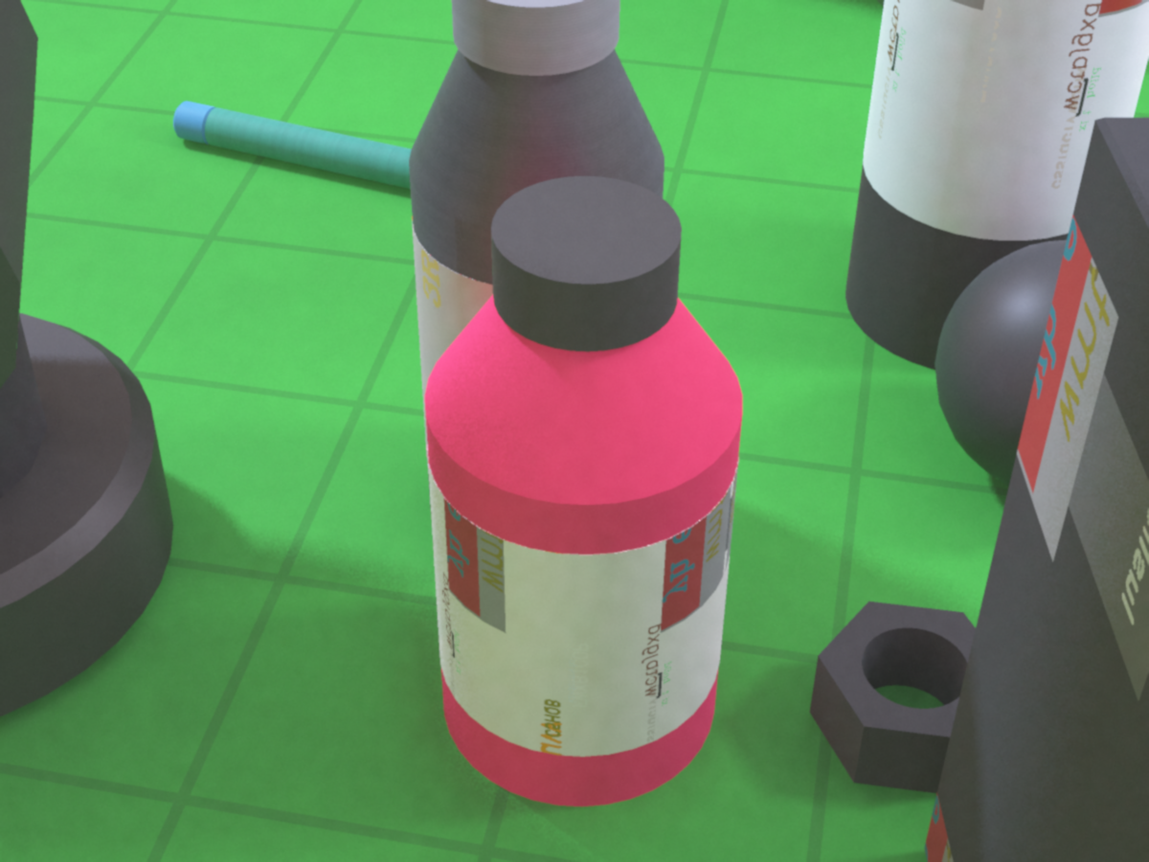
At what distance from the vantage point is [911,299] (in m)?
0.418

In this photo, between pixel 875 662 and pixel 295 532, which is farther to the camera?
pixel 295 532

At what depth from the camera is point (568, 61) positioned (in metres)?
0.302

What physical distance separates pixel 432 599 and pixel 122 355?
115mm

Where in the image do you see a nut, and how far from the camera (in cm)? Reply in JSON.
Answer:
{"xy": [877, 723], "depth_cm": 32.0}

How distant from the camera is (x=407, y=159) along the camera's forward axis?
0.478m

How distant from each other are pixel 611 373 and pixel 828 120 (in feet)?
0.872

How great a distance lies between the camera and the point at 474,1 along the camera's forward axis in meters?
0.298

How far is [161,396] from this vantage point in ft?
1.366

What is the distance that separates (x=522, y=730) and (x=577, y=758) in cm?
1.2

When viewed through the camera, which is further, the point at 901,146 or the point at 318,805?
the point at 901,146

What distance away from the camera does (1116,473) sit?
21.3 centimetres

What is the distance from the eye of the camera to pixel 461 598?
304mm

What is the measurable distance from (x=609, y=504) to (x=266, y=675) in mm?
107

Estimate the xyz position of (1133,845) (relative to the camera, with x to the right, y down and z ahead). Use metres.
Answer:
(0.067, 0.050, 0.209)

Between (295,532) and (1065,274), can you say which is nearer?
(1065,274)

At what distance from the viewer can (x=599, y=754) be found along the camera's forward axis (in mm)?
317

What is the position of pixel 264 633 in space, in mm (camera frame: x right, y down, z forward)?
(-64, 42, 359)
